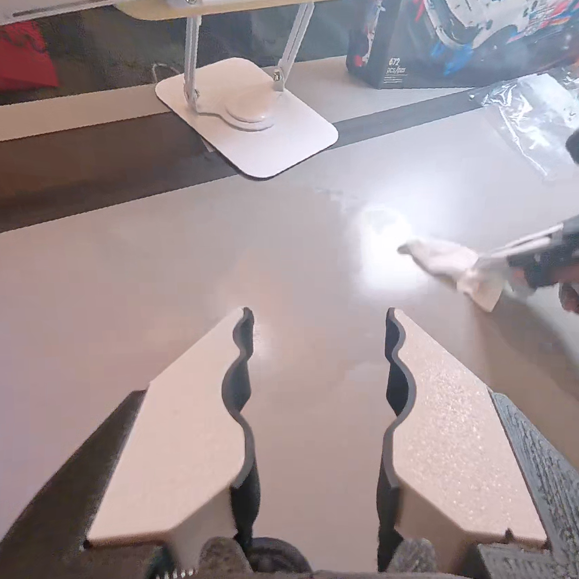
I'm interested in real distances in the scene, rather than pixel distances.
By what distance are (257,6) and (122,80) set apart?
64.14 inches

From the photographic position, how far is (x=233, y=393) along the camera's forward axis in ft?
0.315

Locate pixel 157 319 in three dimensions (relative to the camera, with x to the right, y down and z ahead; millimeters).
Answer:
(-129, 35, 387)

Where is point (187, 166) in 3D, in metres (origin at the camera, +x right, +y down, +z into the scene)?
(-0.123, -0.144, 0.513)

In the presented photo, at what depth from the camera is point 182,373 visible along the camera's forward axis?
0.099 metres

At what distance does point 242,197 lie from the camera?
49.3cm

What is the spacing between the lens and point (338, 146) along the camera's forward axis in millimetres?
570

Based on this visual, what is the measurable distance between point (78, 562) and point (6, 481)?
1.054 ft

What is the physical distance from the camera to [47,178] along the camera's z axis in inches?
18.74

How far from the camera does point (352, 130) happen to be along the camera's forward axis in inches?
23.41

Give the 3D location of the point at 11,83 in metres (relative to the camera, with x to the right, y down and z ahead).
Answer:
(-1.013, -0.729, 1.640)

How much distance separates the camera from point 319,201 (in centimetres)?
50.5

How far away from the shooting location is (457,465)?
2.63 inches

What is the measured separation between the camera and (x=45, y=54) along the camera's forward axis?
1629 millimetres
